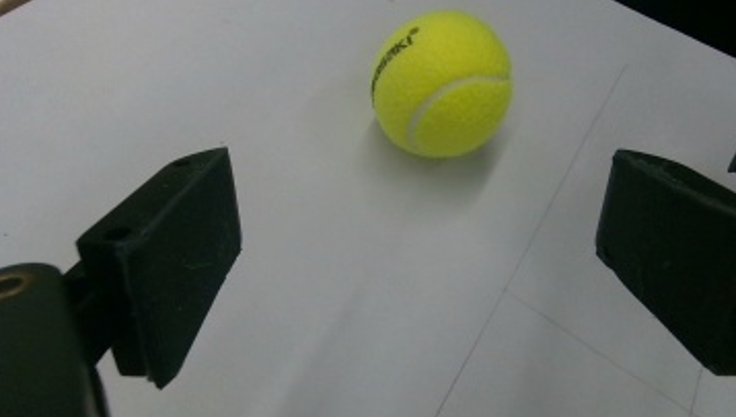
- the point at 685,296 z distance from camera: 2.9 inches.
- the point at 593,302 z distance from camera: 8.0 inches.
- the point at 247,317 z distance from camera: 7.3 inches.
